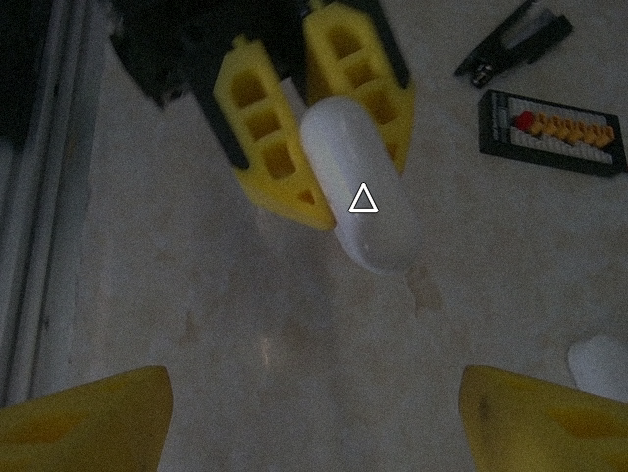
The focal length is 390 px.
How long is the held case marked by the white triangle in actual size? It comes to about 57 mm.
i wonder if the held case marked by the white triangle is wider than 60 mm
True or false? false
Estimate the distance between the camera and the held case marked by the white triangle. About 112 mm.
